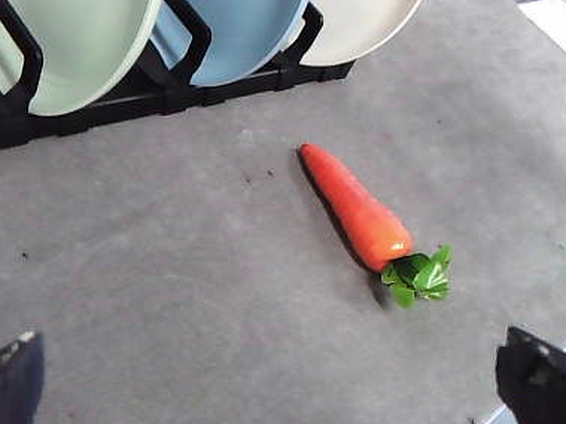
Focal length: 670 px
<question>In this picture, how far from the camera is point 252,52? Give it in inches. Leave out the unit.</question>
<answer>21.0</answer>
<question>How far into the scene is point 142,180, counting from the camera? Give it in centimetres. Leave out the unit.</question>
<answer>50.8</answer>
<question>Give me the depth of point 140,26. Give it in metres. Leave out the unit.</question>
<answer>0.419</answer>
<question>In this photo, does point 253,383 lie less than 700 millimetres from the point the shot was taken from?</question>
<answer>yes</answer>
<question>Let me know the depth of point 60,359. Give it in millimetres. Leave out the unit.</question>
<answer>396</answer>
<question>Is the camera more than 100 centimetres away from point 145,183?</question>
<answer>no</answer>
